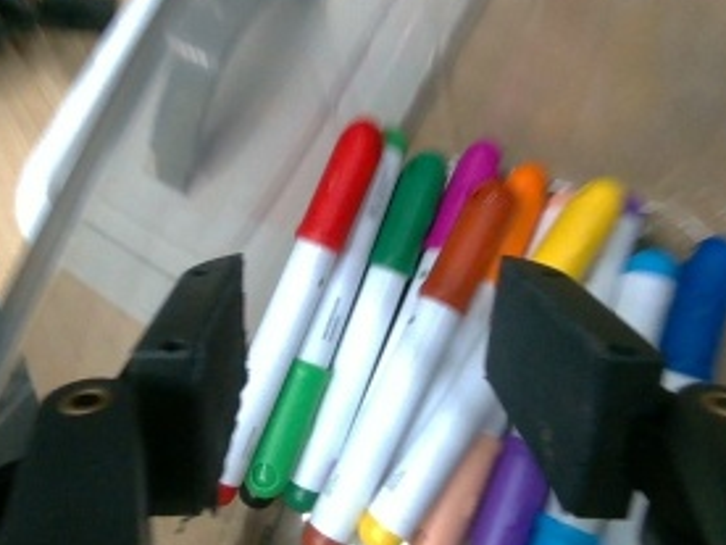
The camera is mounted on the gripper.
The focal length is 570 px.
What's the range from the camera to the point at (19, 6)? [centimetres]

Around 26.6 centimetres

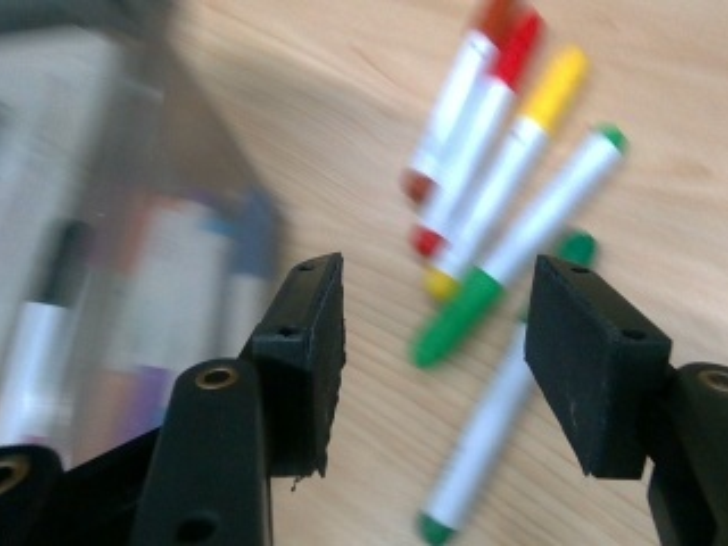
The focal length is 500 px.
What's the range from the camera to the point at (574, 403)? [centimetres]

Around 8.2 centimetres

